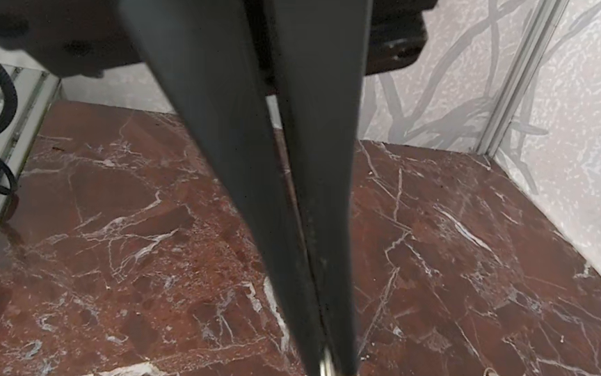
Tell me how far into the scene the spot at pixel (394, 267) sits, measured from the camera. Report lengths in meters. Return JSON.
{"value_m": 0.53}
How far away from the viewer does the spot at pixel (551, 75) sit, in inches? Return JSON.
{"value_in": 30}
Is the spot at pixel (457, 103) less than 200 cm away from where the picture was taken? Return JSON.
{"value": true}
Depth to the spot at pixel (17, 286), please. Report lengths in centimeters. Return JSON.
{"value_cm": 41}
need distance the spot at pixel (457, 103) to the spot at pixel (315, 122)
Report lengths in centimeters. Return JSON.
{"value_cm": 83}
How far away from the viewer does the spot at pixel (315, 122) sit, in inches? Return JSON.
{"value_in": 4}
